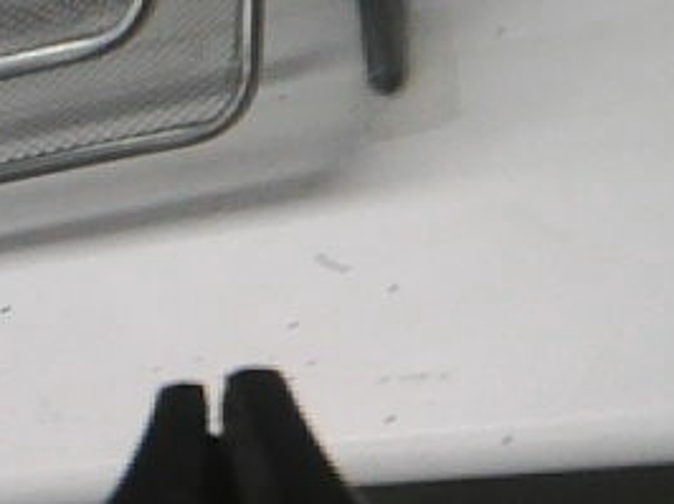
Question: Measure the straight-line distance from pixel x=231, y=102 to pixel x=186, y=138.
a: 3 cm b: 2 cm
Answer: b

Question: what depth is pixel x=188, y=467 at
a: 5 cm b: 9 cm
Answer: b

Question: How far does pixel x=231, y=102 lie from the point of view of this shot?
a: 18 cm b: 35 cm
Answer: b

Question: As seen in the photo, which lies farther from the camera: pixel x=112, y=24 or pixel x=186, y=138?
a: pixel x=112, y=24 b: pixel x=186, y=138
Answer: b

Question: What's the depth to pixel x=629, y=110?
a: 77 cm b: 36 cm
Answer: b

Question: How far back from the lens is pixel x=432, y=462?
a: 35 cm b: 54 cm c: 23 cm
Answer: a

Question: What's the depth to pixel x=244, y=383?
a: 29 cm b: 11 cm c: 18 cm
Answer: b

